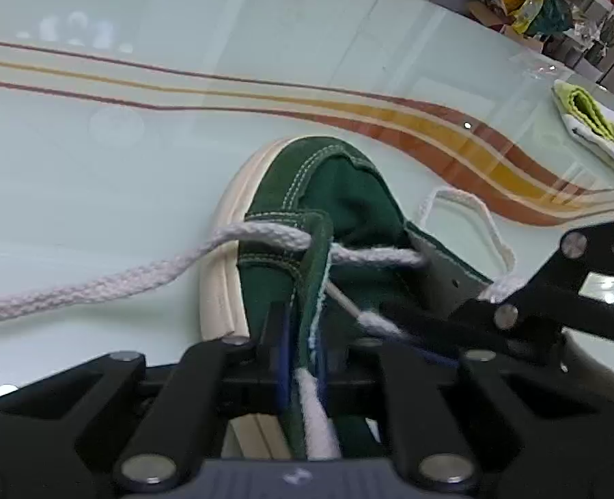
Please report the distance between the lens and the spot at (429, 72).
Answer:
50.6 cm
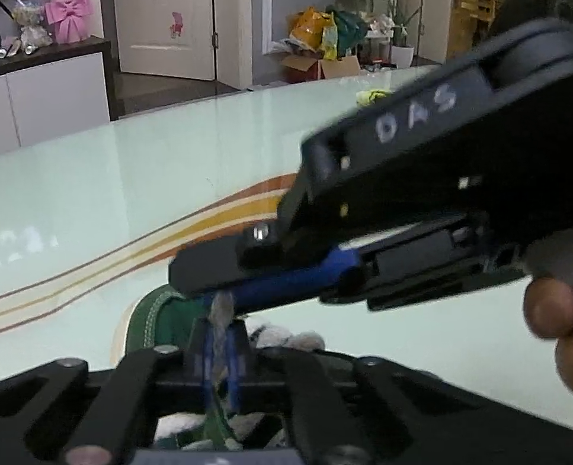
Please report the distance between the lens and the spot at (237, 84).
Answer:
240.5 cm
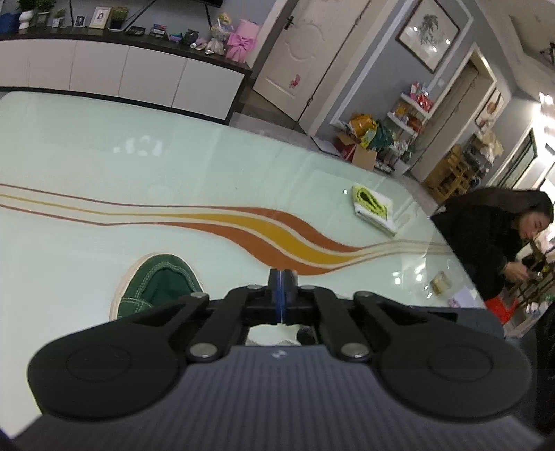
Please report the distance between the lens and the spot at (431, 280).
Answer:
57.3 cm
